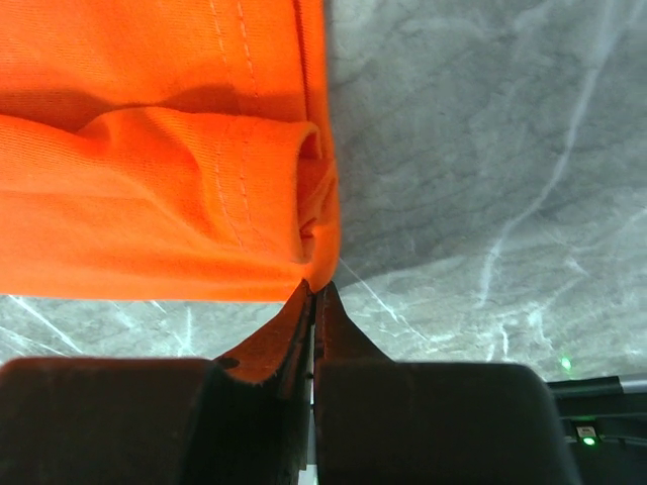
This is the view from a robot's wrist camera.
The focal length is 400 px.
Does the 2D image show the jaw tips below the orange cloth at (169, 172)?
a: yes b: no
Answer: a
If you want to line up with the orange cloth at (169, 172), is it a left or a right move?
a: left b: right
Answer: a
